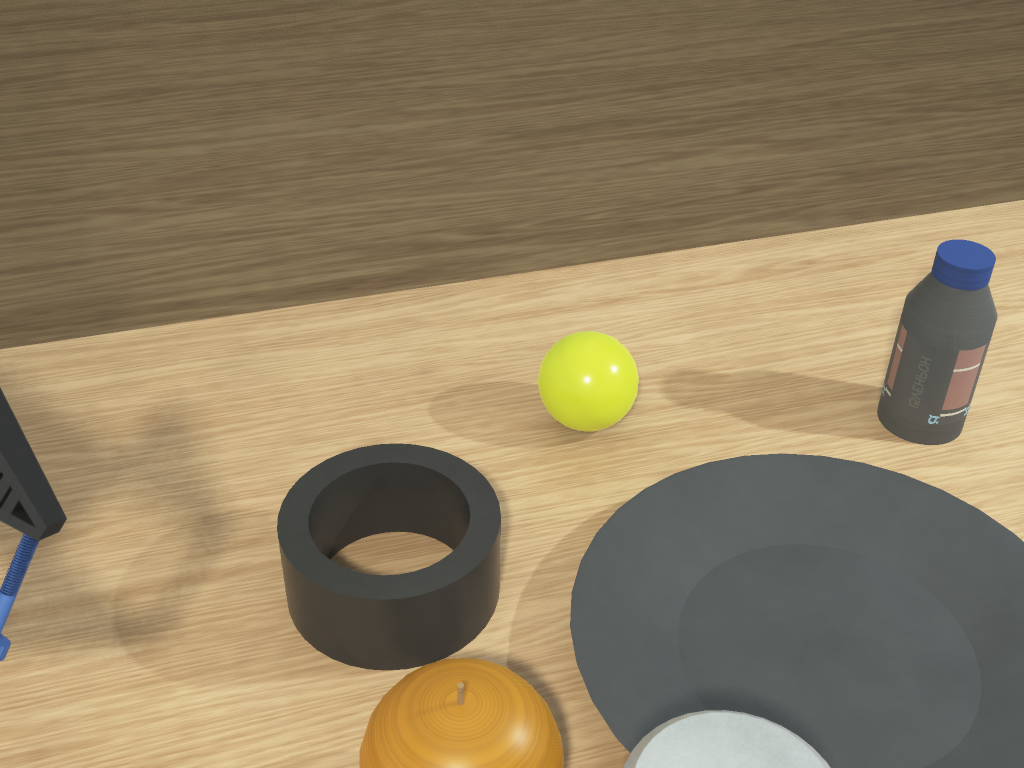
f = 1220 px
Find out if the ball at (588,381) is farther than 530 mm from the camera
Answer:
Yep.
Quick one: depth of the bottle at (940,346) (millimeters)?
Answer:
658
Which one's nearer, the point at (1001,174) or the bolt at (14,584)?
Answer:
bolt at (14,584)
